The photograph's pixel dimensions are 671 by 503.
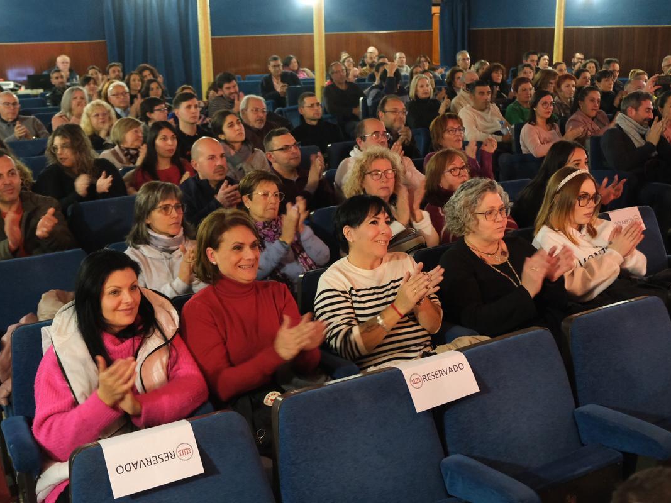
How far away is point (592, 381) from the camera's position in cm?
212

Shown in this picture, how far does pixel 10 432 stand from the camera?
1.95m

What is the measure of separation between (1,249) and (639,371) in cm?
251

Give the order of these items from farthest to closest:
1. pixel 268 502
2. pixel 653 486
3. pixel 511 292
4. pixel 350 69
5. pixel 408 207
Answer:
pixel 350 69 > pixel 408 207 > pixel 511 292 > pixel 268 502 > pixel 653 486

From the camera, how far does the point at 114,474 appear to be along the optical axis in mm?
1437

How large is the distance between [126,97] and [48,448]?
4.89m

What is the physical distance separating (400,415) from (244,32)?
13035 mm

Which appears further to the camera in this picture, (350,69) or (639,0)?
(639,0)

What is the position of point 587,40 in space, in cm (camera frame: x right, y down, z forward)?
(448, -376, 1366)

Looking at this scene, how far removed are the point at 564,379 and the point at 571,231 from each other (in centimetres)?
120

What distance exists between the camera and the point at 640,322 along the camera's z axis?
2.23 m

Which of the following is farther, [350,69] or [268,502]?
[350,69]

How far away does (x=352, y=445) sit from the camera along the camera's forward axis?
1.71 metres

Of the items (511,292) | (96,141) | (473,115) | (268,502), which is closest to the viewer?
(268,502)

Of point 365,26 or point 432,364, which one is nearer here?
point 432,364

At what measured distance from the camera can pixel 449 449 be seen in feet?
6.13

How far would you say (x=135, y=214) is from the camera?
9.70ft

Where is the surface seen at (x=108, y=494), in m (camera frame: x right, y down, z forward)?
(-0.43, 0.46, 1.44)

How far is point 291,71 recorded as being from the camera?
33.6ft

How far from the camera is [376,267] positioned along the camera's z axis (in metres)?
2.62

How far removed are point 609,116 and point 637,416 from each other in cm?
582

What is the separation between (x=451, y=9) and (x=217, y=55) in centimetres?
504

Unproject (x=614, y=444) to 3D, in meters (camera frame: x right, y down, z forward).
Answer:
(0.70, 0.49, 1.93)
